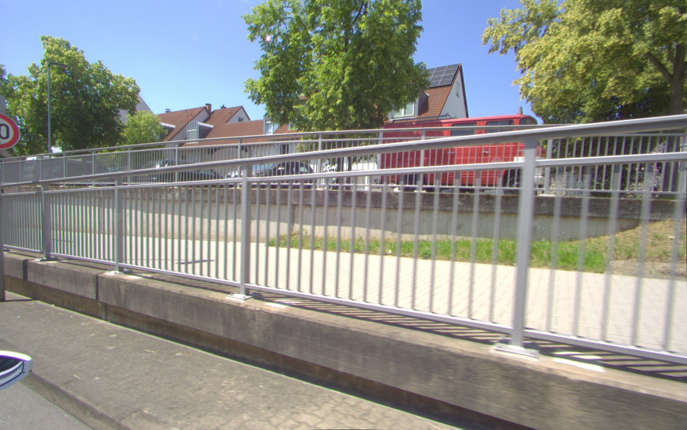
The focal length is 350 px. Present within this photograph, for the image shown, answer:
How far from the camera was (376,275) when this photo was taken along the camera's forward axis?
4861 mm

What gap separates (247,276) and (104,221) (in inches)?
86.4

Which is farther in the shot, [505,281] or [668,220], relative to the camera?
[668,220]

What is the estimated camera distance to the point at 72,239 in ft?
18.0

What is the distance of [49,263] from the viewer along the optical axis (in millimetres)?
5559

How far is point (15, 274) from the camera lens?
20.8ft

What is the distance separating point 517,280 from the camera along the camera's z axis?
4575 mm

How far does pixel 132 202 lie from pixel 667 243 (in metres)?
8.02

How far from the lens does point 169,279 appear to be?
4.30 m

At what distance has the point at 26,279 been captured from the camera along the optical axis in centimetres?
635

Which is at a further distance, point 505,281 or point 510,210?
point 510,210

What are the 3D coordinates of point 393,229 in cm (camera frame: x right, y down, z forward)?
(106, 15, 759)

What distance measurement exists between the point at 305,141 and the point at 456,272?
4910 millimetres

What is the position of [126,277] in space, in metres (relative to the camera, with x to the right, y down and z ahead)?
(-2.72, 0.68, 4.39)

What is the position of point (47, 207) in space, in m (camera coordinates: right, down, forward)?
(-4.99, -0.23, 5.91)

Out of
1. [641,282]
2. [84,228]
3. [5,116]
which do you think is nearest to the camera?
[641,282]

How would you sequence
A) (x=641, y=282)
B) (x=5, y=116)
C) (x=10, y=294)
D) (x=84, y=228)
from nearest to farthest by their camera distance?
1. (x=641, y=282)
2. (x=84, y=228)
3. (x=5, y=116)
4. (x=10, y=294)

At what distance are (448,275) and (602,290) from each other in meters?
1.72

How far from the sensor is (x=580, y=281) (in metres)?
4.42

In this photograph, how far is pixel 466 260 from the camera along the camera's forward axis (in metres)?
5.85

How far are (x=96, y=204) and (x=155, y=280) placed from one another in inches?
69.4

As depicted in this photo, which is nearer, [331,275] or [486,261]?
[331,275]

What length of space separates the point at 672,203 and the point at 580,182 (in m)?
1.43
